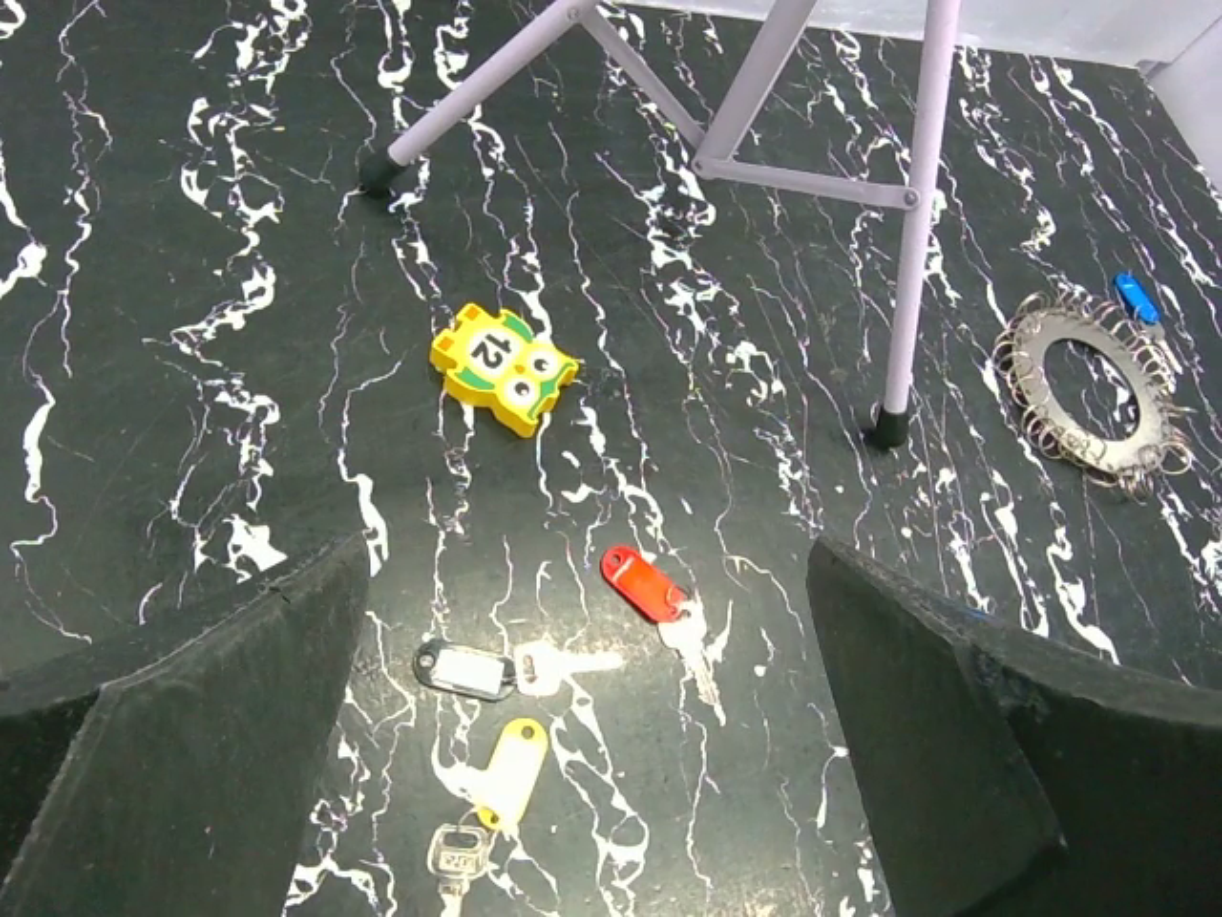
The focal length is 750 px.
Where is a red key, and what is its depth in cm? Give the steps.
Location: (638, 581)
Edge pixels: (606, 552), (679, 617)
Size in pixels = √((679 - 606)² + (617 - 552)²) = 98 px
Real size ≈ 5.0 cm
Depth = focal length × real size / size in pixels = 750 × 5.0 / 98 = 38.3 cm
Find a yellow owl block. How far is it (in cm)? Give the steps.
Location: (493, 363)
Edge pixels: (448, 329), (552, 404)
Size in pixels = √((552 - 448)² + (404 - 329)²) = 128 px
Real size ≈ 6.8 cm
Depth = focal length × real size / size in pixels = 750 × 6.8 / 128 = 39.8 cm
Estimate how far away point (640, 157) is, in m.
0.517
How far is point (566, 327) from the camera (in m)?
0.444
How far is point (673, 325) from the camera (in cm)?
46.6
